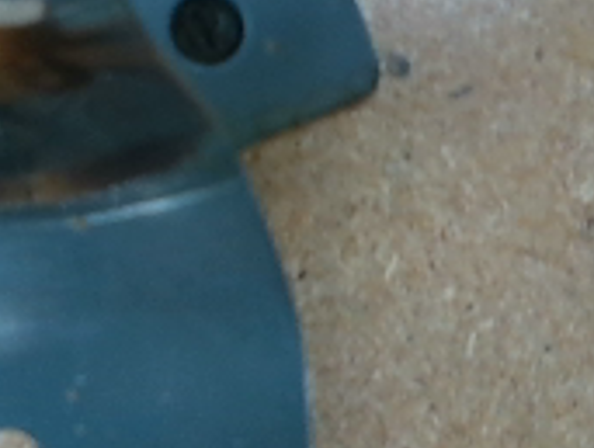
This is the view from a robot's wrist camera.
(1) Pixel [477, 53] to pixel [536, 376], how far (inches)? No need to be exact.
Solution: 2
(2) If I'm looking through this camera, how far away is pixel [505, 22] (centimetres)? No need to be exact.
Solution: 17
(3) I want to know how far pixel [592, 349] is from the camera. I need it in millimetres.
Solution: 171
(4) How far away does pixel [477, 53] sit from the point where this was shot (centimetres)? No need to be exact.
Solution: 16
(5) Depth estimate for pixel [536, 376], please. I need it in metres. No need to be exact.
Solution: 0.17
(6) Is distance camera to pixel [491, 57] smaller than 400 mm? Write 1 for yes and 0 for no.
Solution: 1
